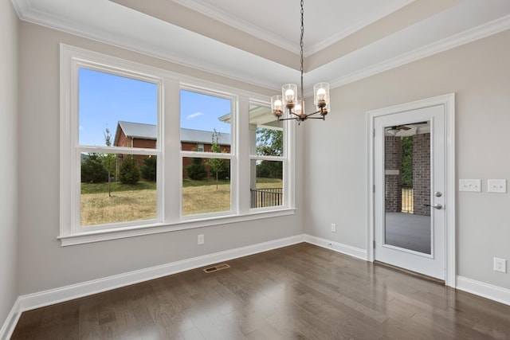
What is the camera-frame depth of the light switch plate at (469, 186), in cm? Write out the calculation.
Edges: (458, 185), (481, 185)
Physical size across the line of sight ≈ 24.4 cm
Apparent size = 481 - 458 = 23 px
Focal length ≈ 240 px
Distance from the camera = focal length × physical size / apparent size = 240 × 24.4 / 23 = 254.6 cm
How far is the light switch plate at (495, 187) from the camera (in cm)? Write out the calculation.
Edges: (487, 186), (506, 186)
Physical size across the line of sight ≈ 20.1 cm
Apparent size = 506 - 487 = 19 px
Distance from the camera = focal length × physical size / apparent size = 240 × 20.1 / 19 = 253.9 cm
